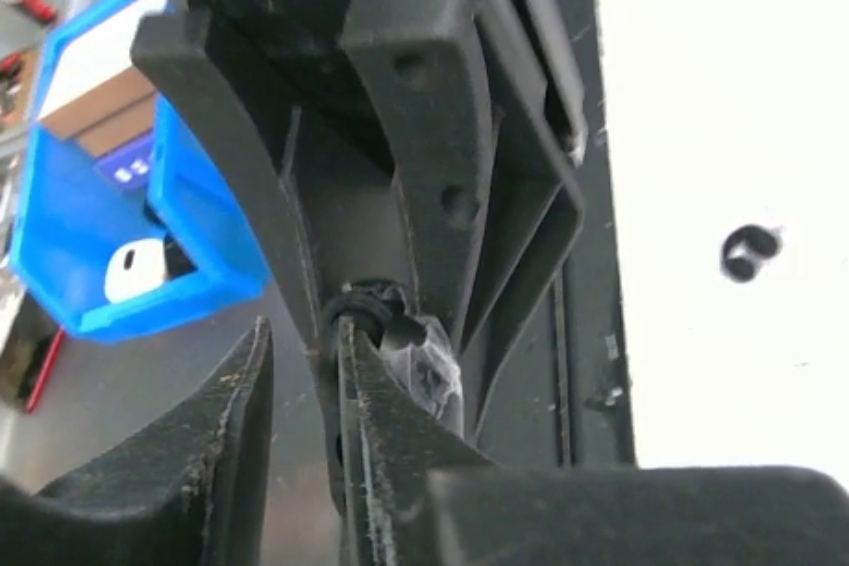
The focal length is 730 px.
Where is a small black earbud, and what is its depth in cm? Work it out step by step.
Pixel: (748, 252)
Endpoints: (724, 272), (769, 228)
Span in pixels = sqrt((769 - 724)^2 + (272 - 228)^2) = 63 px
Real span ≈ 2.8 cm
Depth = focal length * real span / span in pixels = 730 * 2.8 / 63 = 32.4 cm
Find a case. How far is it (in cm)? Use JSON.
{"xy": [378, 319], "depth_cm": 16.1}
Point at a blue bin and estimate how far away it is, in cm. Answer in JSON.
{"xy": [111, 211], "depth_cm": 56.7}
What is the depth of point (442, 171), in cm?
13.9
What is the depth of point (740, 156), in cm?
34.6
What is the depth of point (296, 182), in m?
0.164
